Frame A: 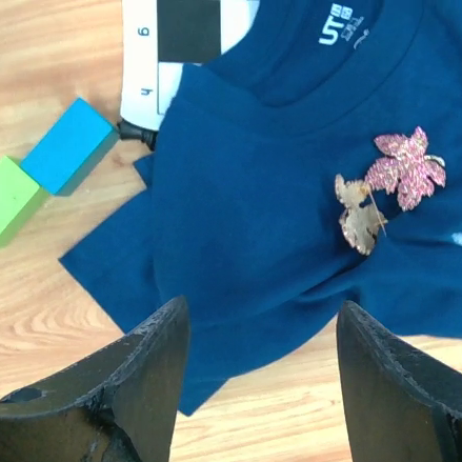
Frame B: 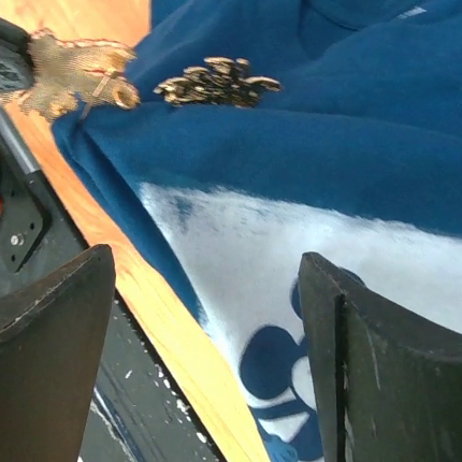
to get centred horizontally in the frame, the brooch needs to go right.
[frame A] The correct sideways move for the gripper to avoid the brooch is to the left.
